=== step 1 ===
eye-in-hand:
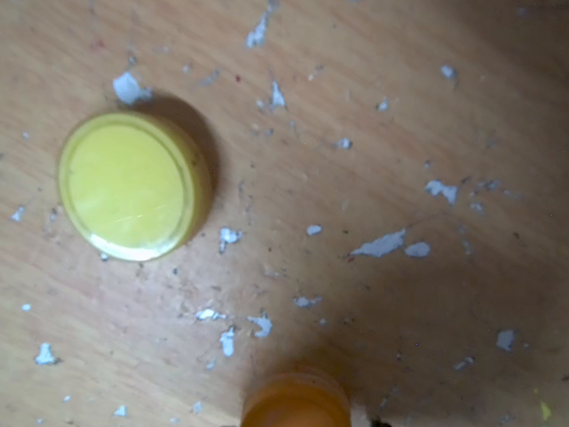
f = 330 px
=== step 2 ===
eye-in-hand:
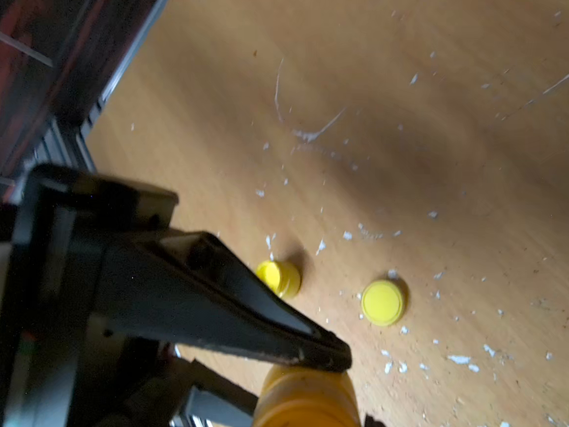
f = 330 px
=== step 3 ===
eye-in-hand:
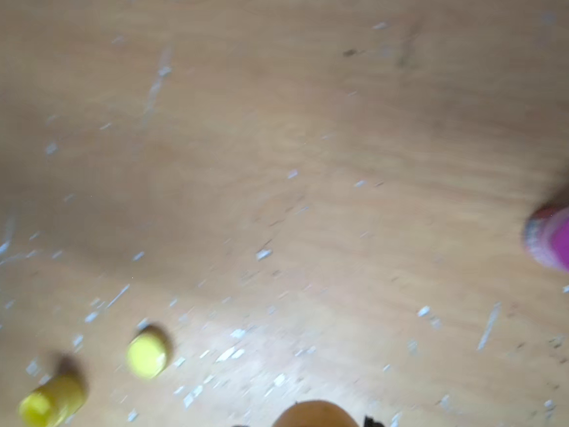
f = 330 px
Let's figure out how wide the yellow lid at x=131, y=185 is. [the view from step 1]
1.4 inches
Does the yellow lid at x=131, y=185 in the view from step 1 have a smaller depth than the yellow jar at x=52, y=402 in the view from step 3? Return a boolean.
true
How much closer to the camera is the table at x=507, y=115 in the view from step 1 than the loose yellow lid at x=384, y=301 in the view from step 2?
6.9 inches
